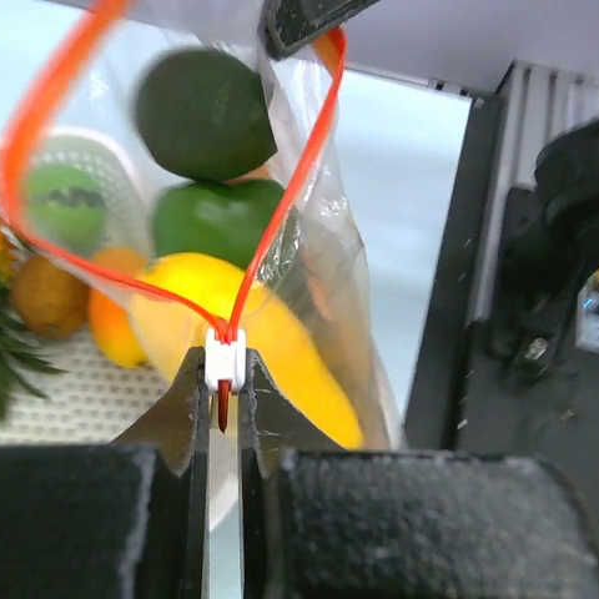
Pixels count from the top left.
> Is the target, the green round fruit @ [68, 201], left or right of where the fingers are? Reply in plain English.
Horizontally, the green round fruit @ [68, 201] is offset from the gripper to the left.
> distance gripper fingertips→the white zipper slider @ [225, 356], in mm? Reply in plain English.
From the end effector fingertips to the white zipper slider @ [225, 356] it is 27 millimetres.
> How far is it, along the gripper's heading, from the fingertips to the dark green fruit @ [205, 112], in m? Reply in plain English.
The remaining forward travel before the fingers are even with the dark green fruit @ [205, 112] is 0.122 metres.
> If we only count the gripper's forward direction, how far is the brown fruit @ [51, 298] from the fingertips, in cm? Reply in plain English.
The fingertips would draw even with the brown fruit @ [51, 298] after a forward move of 15.2 centimetres.
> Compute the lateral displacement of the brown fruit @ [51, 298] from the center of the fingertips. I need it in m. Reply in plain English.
The left/right displacement of the brown fruit @ [51, 298] relative to the tool tip is 0.132 metres to the left.
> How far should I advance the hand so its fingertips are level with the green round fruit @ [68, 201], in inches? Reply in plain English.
Ignoring sideways offset, the green round fruit @ [68, 201] is ahead of the fingertips along the approach axis by 9.2 inches.
